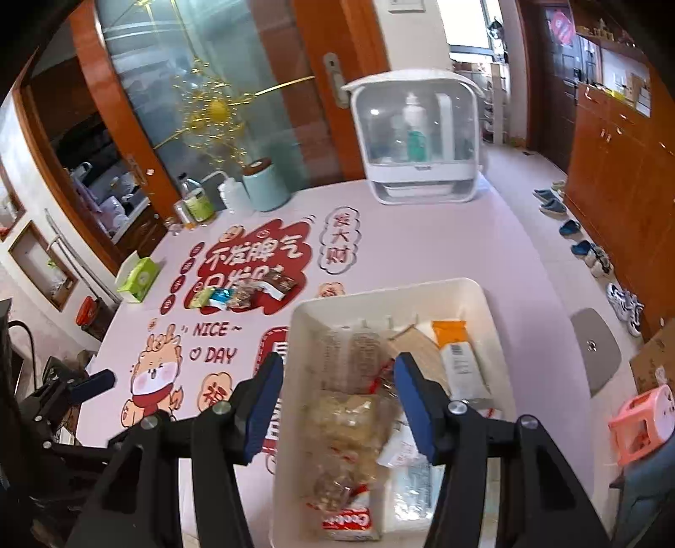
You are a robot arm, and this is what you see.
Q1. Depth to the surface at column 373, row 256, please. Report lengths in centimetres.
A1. 48.4

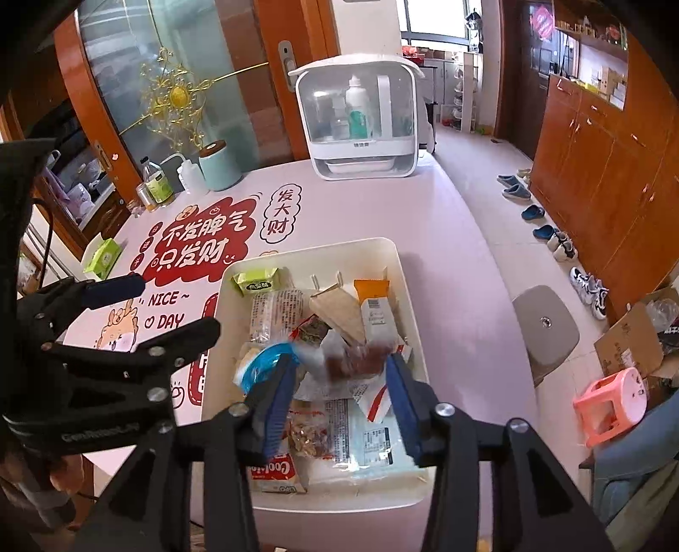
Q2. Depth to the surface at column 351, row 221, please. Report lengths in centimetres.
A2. 50.3

